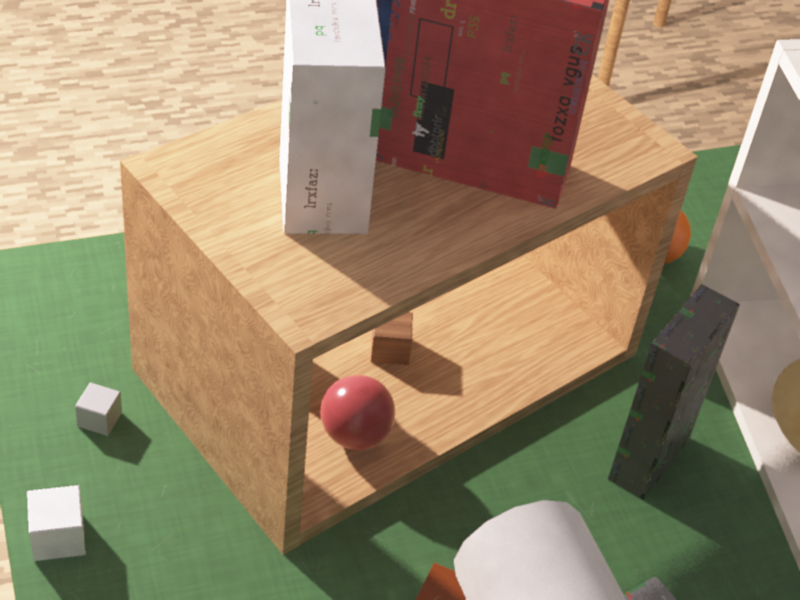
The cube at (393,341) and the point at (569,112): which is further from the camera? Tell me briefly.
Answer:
the cube at (393,341)
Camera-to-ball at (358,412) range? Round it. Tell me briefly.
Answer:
Its depth is about 1.3 metres.
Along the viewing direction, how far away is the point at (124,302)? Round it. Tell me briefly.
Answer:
The point at (124,302) sits about 1.4 metres away.
